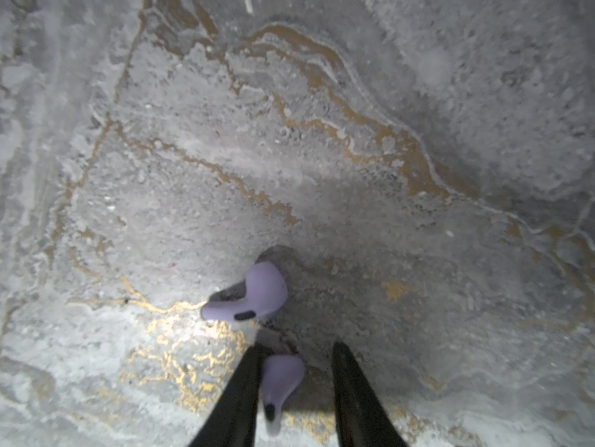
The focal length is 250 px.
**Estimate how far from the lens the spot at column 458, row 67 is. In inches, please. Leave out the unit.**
3.3

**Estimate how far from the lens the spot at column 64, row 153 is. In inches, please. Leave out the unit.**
3.5

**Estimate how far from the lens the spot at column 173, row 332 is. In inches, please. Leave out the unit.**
3.8

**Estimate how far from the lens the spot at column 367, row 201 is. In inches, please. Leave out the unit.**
3.6

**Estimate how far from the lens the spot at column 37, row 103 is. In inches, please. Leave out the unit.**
3.4

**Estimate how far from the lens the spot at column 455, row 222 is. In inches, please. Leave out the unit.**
3.6

